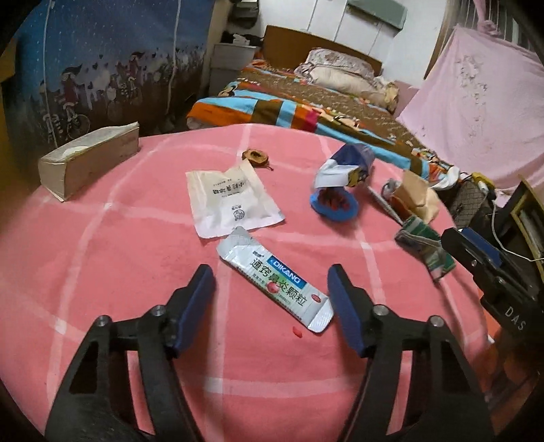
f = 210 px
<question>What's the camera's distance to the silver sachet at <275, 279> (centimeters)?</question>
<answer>I'd estimate 11.9 centimeters.</answer>
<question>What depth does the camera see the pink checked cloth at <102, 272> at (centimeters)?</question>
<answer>The pink checked cloth at <102, 272> sits about 10.0 centimeters away.</answer>
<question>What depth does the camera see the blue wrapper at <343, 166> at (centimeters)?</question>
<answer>It's roughly 16.1 centimeters from the lens.</answer>
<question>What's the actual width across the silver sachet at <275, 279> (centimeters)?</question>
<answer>The silver sachet at <275, 279>: about 2.2 centimeters.</answer>
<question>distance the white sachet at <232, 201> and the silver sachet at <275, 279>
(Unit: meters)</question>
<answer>Roughly 0.068 meters.</answer>
